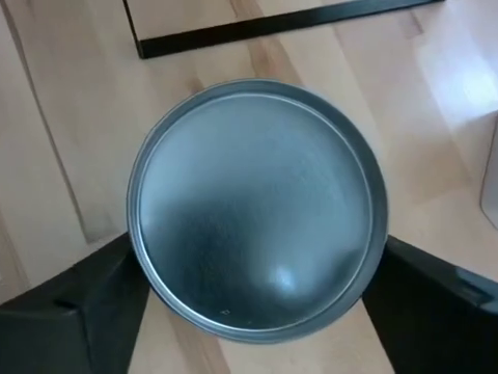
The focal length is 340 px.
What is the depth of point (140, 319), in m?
0.092
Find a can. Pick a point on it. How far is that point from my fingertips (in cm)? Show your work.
Where the fingertips would meet: at (261, 245), depth ≈ 10.9 cm
Can: at (256, 208), depth ≈ 8.9 cm
Forward = object depth − fingertip depth = 8.9 − 10.9 = -2.0 cm
Right of the fingertips ≈ -0.3 cm
Down from the fingertips ≈ -1.3 cm
Straight-line distance = √(forward² + right² + down²) = √((-2.0)² + (-0.3)² + (-1.3)²) = 2.4 cm
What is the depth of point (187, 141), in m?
0.090
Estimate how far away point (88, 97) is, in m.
0.183
